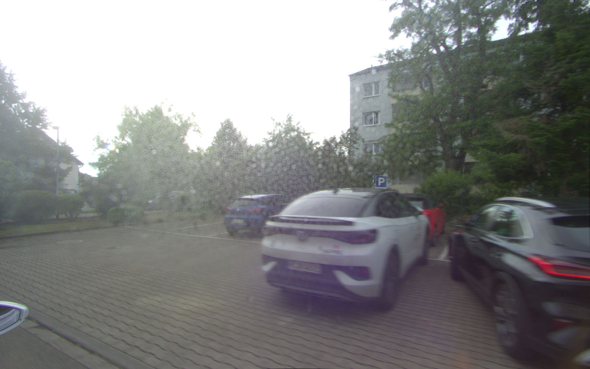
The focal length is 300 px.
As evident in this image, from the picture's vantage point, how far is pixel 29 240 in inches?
378

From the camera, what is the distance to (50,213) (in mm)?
13755

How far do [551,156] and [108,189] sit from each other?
18.8 m

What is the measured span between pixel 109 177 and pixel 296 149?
41.6 feet

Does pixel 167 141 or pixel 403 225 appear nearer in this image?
pixel 403 225

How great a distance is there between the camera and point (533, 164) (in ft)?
35.6

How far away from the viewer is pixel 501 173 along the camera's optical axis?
33.9ft

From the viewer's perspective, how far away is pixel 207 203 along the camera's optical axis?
18.4 meters

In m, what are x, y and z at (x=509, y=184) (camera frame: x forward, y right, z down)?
(10.35, 7.36, -0.19)

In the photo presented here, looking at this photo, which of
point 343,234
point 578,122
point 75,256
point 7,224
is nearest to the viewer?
point 343,234

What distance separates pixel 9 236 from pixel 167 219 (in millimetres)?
6181

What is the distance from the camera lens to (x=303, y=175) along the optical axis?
85.1 feet

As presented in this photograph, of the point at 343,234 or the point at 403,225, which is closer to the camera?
the point at 343,234

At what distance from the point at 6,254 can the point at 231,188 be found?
39.2ft

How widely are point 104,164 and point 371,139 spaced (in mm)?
22668

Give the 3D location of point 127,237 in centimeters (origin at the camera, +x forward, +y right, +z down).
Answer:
(1056, -589, 160)

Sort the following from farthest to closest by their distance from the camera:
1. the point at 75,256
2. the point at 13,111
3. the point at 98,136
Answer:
the point at 13,111 > the point at 98,136 > the point at 75,256

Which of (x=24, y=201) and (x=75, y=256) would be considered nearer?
(x=75, y=256)

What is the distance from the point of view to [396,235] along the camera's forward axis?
4.18 meters

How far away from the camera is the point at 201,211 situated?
17941 millimetres

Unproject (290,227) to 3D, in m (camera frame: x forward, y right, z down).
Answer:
(3.92, -0.07, 0.46)

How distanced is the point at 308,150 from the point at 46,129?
69.0 ft

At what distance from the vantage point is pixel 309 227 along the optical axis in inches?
148
